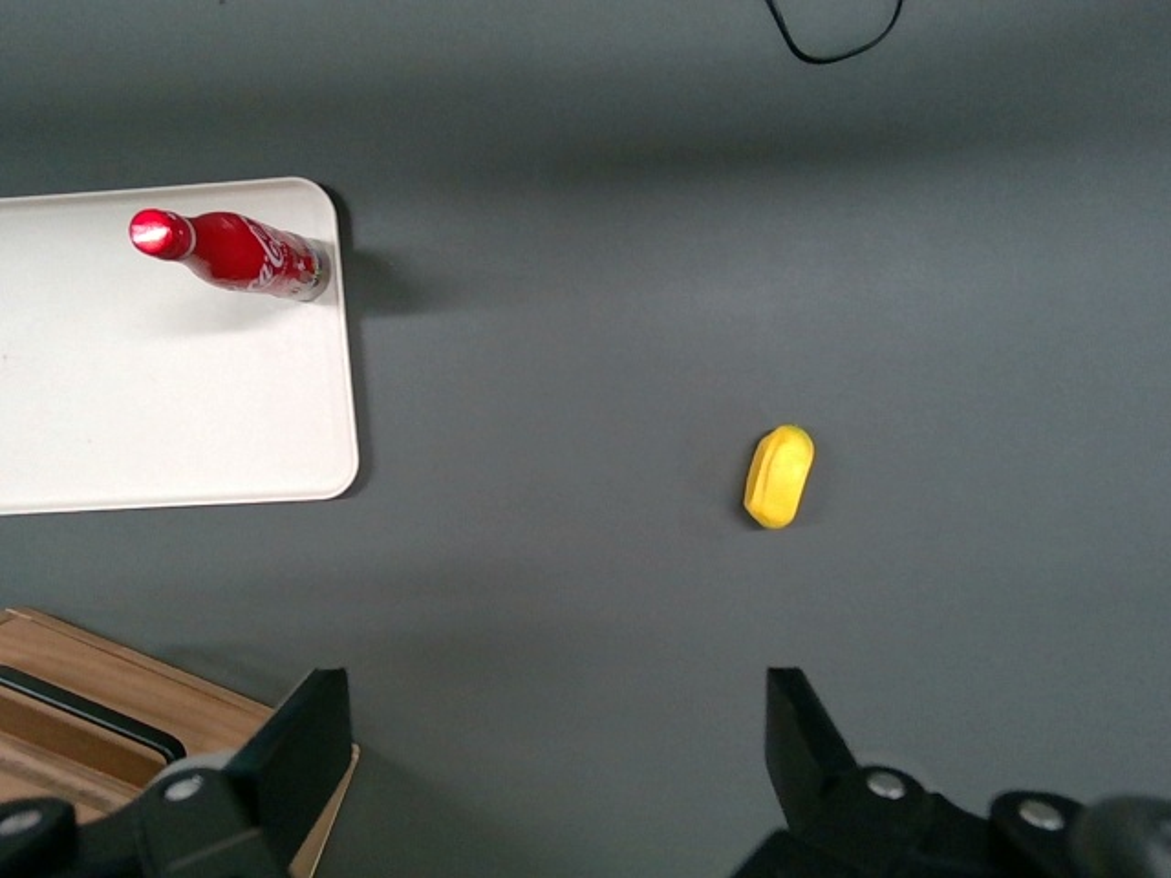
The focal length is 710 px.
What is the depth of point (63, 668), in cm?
57.9
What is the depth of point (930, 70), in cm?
55.6
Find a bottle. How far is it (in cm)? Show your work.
Pixel: (235, 249)
Endpoints: (217, 286), (241, 215)
Size in pixels = sqrt((241 - 217)^2 + (286 - 215)^2) = 75 px
Real size ≈ 5.0 cm
Depth = focal length * real size / size in pixels = 710 * 5.0 / 75 = 47.3 cm
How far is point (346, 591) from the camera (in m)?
0.619
